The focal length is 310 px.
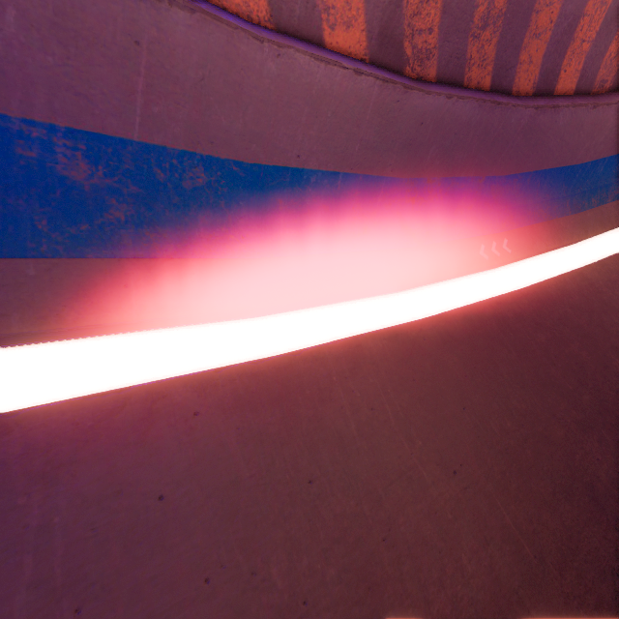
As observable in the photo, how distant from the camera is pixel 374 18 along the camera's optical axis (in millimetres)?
5254

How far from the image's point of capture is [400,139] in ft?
20.7

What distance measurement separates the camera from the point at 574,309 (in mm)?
8758

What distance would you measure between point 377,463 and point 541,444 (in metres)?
3.78

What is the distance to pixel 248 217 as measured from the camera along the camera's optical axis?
5.29 m

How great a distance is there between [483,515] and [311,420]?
311 cm

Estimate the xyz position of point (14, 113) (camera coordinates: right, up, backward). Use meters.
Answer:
(-3.22, 2.14, -3.38)

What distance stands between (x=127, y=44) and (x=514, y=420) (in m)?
8.59

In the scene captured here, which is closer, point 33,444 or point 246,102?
point 33,444

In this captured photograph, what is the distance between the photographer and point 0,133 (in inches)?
133

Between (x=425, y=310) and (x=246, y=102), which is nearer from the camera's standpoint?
(x=246, y=102)

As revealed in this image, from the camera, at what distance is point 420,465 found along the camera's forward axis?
16.3 ft

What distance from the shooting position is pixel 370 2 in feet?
16.7

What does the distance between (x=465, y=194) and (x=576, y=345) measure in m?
4.88

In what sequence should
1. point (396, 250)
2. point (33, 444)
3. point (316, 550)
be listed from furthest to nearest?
1. point (396, 250)
2. point (316, 550)
3. point (33, 444)

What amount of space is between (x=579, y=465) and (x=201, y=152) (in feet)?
29.1

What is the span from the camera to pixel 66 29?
3273 millimetres

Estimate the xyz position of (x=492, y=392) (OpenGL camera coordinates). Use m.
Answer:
(3.84, -1.73, -6.48)

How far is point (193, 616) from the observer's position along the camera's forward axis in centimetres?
300

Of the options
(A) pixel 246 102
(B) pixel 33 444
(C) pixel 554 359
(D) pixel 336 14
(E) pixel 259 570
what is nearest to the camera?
(B) pixel 33 444

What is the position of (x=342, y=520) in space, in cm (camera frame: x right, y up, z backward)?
(44, -281, -411)

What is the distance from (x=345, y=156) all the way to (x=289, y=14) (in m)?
2.18

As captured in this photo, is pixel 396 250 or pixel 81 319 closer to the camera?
pixel 81 319
